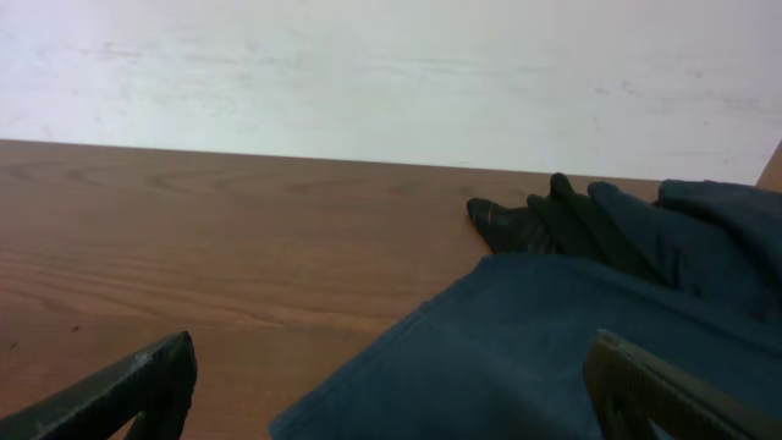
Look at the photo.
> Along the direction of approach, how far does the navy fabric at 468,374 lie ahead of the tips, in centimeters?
Roughly 13.9 cm
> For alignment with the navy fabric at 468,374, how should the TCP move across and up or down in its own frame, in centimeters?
5.7 cm right; 14.7 cm down
